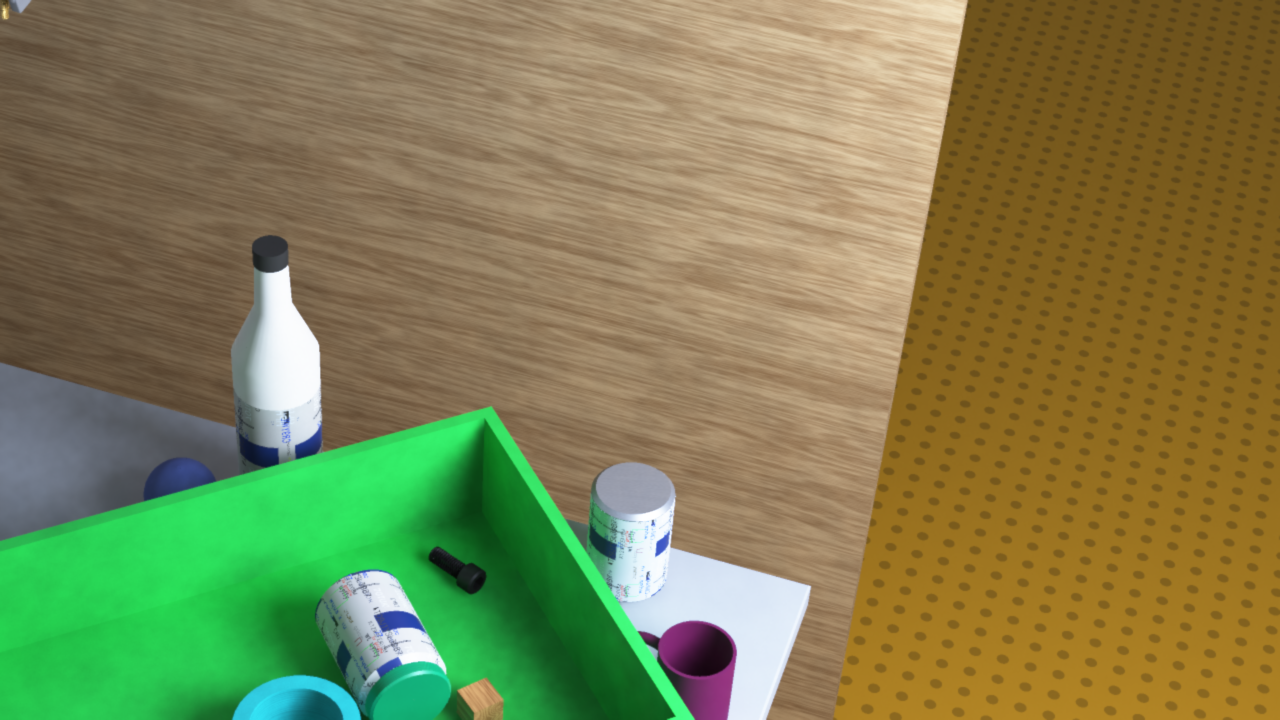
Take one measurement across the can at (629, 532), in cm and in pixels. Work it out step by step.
Real span ≈ 7.3 cm
Edges: (588, 528), (670, 536)
Apparent span = √((670 - 588)² + (536 - 528)²) = 82 px
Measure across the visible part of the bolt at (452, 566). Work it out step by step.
Real span ≈ 5.5 cm
Edges: (431, 552), (482, 586)
Apparent span = √((482 - 431)² + (586 - 552)²) = 61 px
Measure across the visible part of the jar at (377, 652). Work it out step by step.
Real span ≈ 7.7 cm
Edges: (341, 672), (424, 629)
Apparent span = √((424 - 341)² + (672 - 629)²) = 93 px
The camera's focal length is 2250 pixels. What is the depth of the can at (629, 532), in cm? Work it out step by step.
Distance from the camera = focal length · real span / apparent span = 2250 · 7.3 / 82 = 200.3 cm
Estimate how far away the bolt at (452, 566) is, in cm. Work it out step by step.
Distance from the camera = focal length · real span / apparent span = 2250 · 5.5 / 61 = 202.9 cm
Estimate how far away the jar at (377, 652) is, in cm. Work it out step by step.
Distance from the camera = focal length · real span / apparent span = 2250 · 7.7 / 93 = 186.3 cm
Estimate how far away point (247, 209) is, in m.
2.375
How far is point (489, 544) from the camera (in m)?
2.055
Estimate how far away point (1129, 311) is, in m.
3.509
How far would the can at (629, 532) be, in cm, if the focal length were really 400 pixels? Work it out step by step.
Distance from the camera = focal length · real span / apparent span = 400 · 7.3 / 82 = 35.6 cm
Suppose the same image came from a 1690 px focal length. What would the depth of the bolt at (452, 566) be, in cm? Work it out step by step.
Distance from the camera = focal length · real span / apparent span = 1690 · 5.5 / 61 = 152.4 cm
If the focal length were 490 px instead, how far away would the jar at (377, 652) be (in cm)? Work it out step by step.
Distance from the camera = focal length · real span / apparent span = 490 · 7.7 / 93 = 40.6 cm
